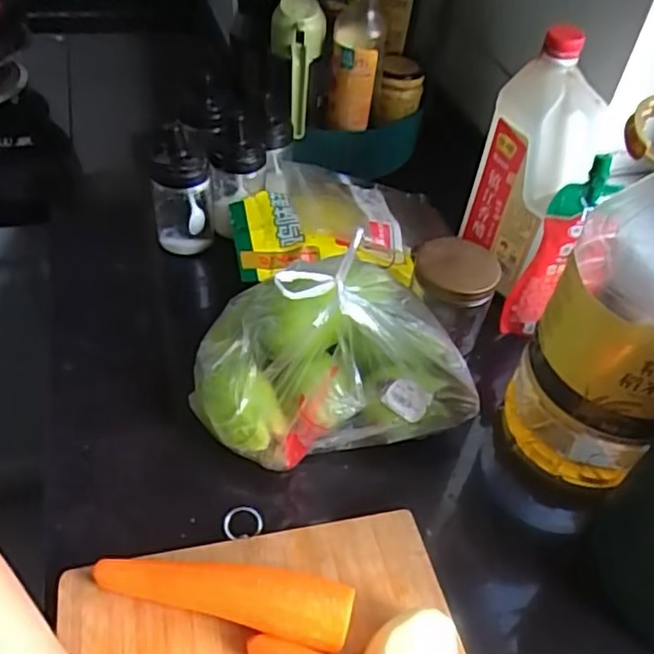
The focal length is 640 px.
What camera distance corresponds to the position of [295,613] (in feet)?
1.35

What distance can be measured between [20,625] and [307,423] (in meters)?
0.24

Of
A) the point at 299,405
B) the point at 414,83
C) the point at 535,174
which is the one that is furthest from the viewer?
the point at 414,83

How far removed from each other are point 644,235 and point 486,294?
0.598 feet

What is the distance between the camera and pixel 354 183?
2.575 feet

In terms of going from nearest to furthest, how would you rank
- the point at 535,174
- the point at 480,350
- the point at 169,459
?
1. the point at 169,459
2. the point at 535,174
3. the point at 480,350

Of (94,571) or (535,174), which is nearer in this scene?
(94,571)

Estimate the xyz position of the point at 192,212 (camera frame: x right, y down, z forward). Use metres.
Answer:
(-0.143, -0.122, 0.692)

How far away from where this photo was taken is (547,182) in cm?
67.2

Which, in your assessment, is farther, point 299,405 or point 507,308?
point 507,308

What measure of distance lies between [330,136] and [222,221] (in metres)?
0.18

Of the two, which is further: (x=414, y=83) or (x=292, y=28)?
(x=414, y=83)

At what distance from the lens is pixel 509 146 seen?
691mm

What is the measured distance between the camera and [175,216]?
27.48 inches

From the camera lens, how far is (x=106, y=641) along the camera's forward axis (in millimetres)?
426

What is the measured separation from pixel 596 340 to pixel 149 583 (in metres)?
0.38

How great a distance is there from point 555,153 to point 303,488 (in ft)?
1.39

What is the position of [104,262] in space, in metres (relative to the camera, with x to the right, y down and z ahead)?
(-0.274, -0.079, 0.801)

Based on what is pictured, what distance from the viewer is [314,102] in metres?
0.81

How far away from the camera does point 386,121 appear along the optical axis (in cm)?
88.4

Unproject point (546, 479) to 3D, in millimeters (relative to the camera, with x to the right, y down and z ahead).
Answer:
(206, 143, 596)

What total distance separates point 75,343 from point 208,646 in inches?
12.02

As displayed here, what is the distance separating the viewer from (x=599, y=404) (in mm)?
501
